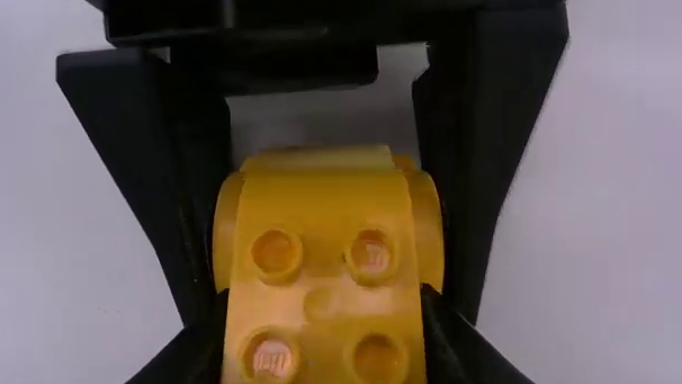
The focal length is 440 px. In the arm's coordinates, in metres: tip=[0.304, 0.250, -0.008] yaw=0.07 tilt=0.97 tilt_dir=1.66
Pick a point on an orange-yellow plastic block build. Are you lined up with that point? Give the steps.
Orange-yellow plastic block build: pixel (320, 240)
Spot straight below the gripper: (326, 311)
Gap right in the picture ~ 0.000 m
Gap up in the picture ~ 0.008 m
Picture right, in the arm's axes = (cos(yaw), sin(yaw)) = (cos(0.07), sin(0.07)) = (0.998, 0.070)
Picture up, in the arm's axes = (-sin(yaw), cos(yaw)) = (-0.070, 0.998)
Move = gap right * picture right + gap up * picture up = 0.000 * (0.998, 0.070) + 0.008 * (-0.070, 0.998) = (-0.001, 0.008) m
New position = tip + move = (0.304, 0.250) + (-0.001, 0.008) = (0.303, 0.258) m
Length of the move = sqrt((-0.001)**2 + 0.008**2) = 0.008 m
Lined up (within 0.02 m)? 0.008 < 0.02, so yes
